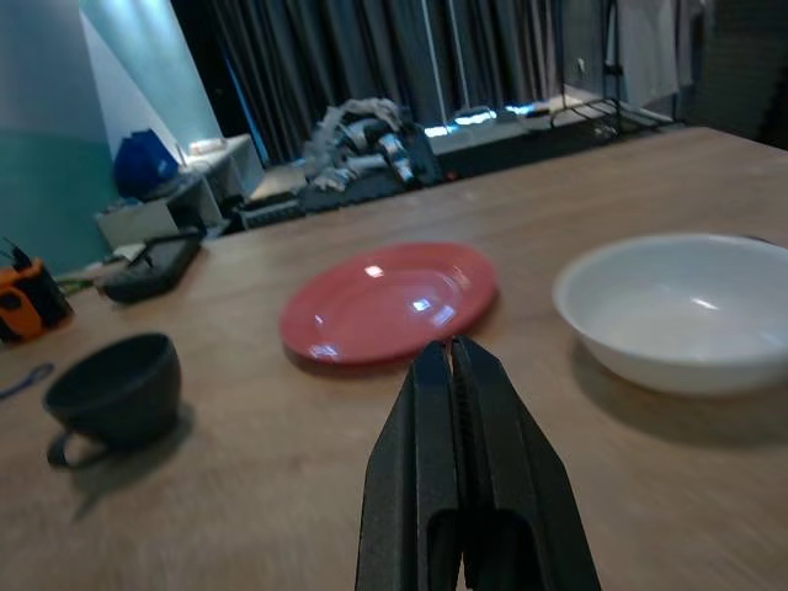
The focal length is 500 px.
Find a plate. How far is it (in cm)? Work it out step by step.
Location: (376, 308)
Opposite edges: (281, 330), (495, 277)
Size in the image = sqrt((495 - 281)^2 + (330 - 277)^2) = 220 px
Physical size: about 20.6 cm
Distance = focal length * physical size / size in the image = 500 * 20.6 / 220 = 46.8 cm
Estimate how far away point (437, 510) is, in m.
0.066
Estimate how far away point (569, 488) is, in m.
0.073
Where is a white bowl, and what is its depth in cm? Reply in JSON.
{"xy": [682, 313], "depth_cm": 36.4}
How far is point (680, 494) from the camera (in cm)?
24.7
